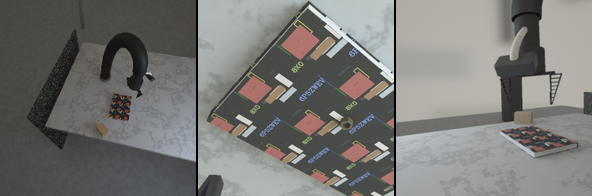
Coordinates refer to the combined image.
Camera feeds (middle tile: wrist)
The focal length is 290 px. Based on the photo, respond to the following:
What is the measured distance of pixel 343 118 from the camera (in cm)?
23.7

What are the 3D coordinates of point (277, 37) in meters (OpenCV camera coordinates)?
(-0.013, -0.044, 0.210)

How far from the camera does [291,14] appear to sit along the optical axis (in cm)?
19.9

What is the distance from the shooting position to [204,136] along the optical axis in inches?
11.24

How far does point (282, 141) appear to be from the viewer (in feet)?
0.86

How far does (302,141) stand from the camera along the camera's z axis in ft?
0.85

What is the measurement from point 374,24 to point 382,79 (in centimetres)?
4.1

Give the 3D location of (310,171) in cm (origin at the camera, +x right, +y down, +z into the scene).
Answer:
(1.4, 7.2, 28.7)

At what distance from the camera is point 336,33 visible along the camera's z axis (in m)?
0.19

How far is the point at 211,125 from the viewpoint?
275 millimetres

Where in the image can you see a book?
(328,90)

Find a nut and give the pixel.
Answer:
(346,126)

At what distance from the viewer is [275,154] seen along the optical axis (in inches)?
10.80
